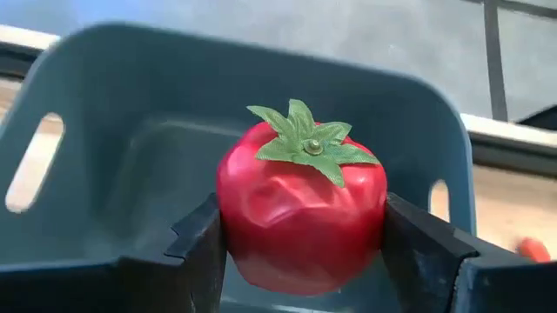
Question: Width across the round red fruit, please. Report lengths in cm. Tell me briefly.
Answer: About 5.5cm.

Question: How far into the scene is the round red fruit, counting from the camera, in cm? Tell me briefly.
Answer: 8.0cm or so.

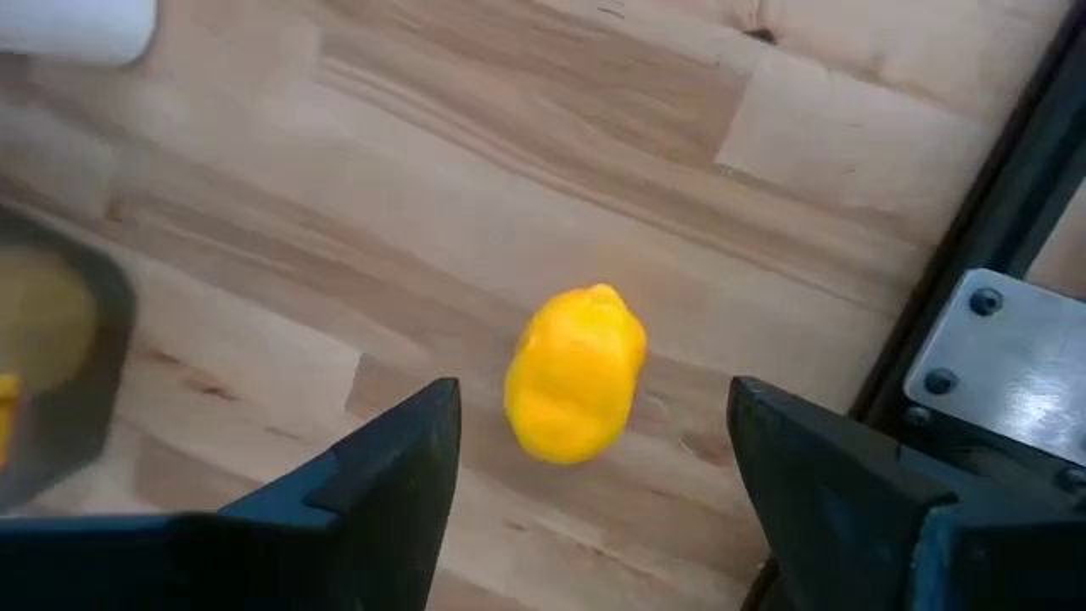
Question: Width across the lemon, please. Report lengths in cm. Tell me briefly.
Answer: About 4.4cm.

Question: How far into the scene is the lemon, counting from the camera, in cm? Tell me briefly.
Answer: 18.8cm or so.

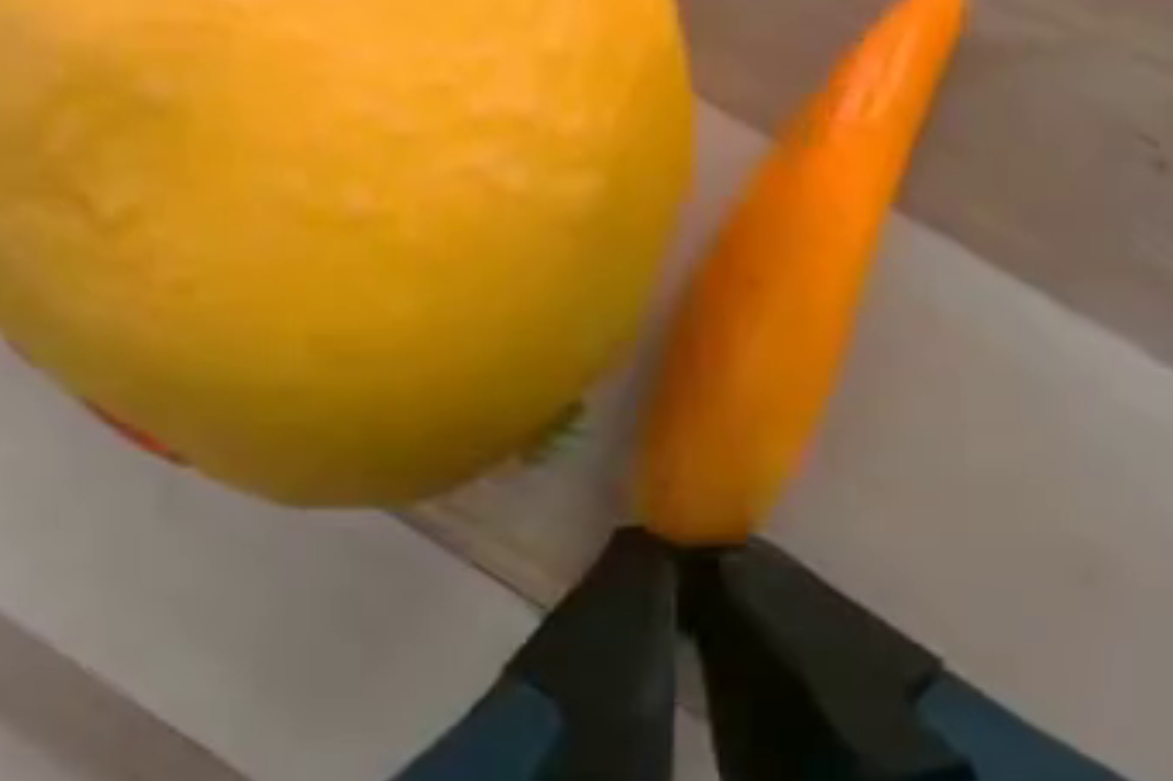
Question: Width across the small carrot, please. Report lengths in cm. Tell me briefly.
Answer: About 1.3cm.

Question: How far into the scene is the small carrot, counting from the camera, in cm? Tell me briefly.
Answer: 9.5cm or so.

